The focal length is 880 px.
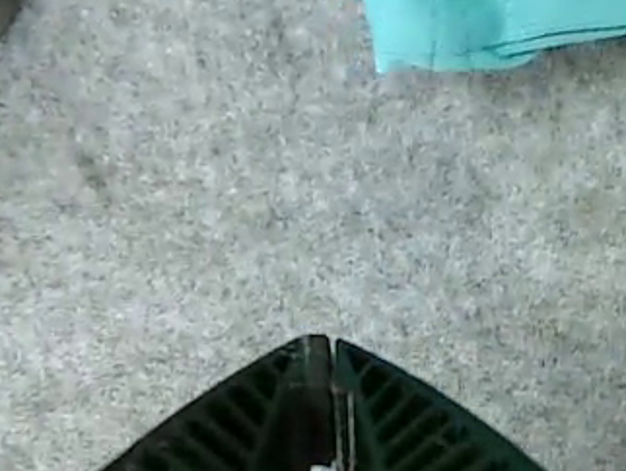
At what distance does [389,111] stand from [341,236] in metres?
0.031

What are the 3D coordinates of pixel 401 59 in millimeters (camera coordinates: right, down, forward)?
(17, -34, 171)

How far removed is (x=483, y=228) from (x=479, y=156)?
1.7 centimetres

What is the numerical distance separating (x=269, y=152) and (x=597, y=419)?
102 mm

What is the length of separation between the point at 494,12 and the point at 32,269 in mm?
118

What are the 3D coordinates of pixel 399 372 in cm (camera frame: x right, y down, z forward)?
(1.2, 1.9, 12.2)

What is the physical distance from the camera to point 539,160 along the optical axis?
0.620 feet

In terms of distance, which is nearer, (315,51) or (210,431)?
(210,431)

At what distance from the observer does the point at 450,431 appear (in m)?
0.108

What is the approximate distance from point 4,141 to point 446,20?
0.098 metres

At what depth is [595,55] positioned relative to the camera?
18.0cm

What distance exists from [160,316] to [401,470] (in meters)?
0.117

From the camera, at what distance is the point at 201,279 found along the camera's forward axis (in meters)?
0.205

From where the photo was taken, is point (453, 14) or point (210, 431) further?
point (453, 14)

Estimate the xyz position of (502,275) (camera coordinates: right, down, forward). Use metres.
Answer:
(0.043, 0.009, 0.200)

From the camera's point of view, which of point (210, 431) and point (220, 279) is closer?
point (210, 431)

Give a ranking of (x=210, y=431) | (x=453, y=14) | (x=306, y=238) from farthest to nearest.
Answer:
(x=306, y=238) → (x=453, y=14) → (x=210, y=431)

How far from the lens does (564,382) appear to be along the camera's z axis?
0.685 ft

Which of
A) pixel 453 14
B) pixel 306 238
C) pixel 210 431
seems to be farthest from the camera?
pixel 306 238

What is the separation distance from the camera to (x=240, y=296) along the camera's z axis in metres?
0.206

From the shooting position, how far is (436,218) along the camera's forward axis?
0.196 m

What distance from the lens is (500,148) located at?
189 mm

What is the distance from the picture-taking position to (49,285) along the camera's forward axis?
20.8 cm
